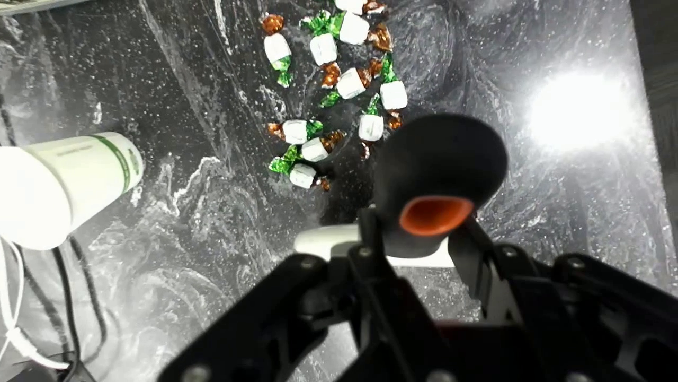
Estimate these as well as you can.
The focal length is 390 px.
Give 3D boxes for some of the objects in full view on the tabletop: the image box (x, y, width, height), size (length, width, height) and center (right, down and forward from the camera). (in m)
wrapped candy: [329, 12, 62, 39], [0.052, 0.021, 0.015], [0.018, -0.128, 0.314] m
wrapped candy: [301, 131, 44, 31], [0.037, 0.019, 0.018], [-0.014, -0.040, 0.355] m
wrapped candy: [269, 145, 60, 45], [0.058, 0.029, 0.015], [-0.035, -0.020, 0.369] m

